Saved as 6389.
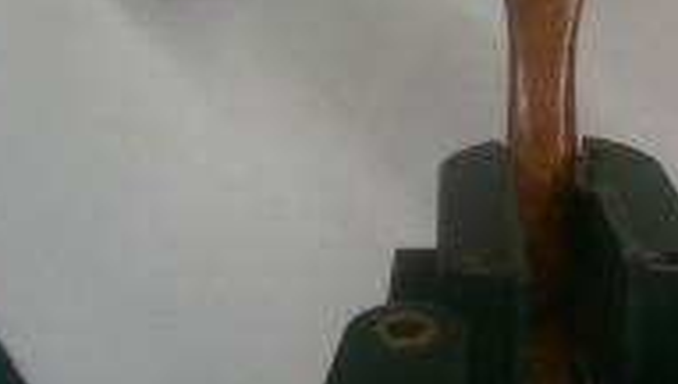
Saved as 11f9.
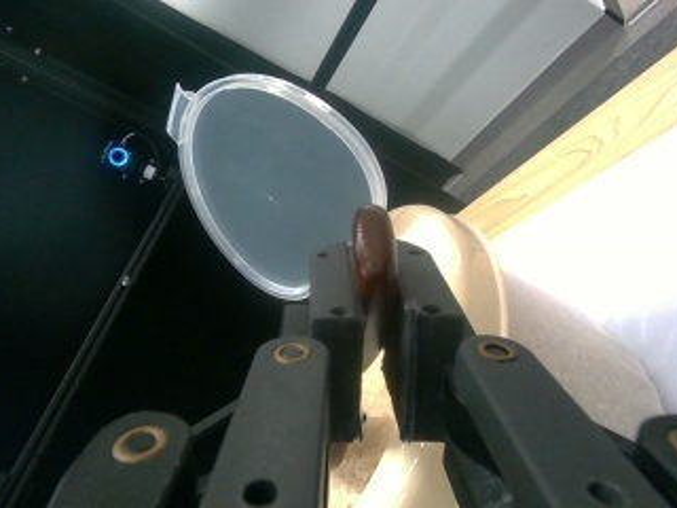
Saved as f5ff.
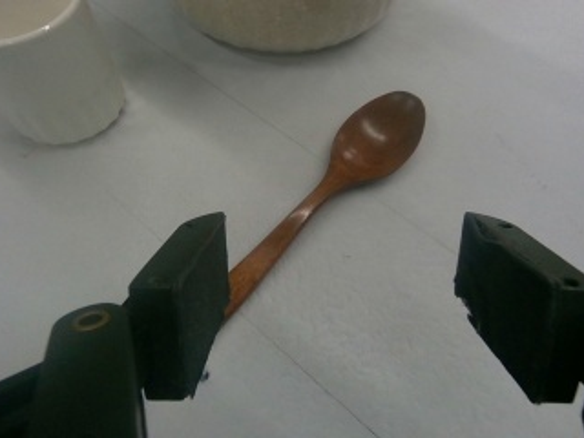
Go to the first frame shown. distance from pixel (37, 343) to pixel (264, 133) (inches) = 3.2
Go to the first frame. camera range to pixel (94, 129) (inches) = 9.3
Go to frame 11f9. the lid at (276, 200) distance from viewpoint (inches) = 10.8
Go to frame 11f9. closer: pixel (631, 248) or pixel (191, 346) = pixel (631, 248)
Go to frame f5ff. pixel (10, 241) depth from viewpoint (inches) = 7.8
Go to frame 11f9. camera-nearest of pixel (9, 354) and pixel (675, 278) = pixel (675, 278)
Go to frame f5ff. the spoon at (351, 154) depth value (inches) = 8.3
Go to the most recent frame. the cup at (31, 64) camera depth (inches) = 7.0
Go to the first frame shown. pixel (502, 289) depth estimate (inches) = 2.8
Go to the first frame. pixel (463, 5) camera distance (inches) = 8.4
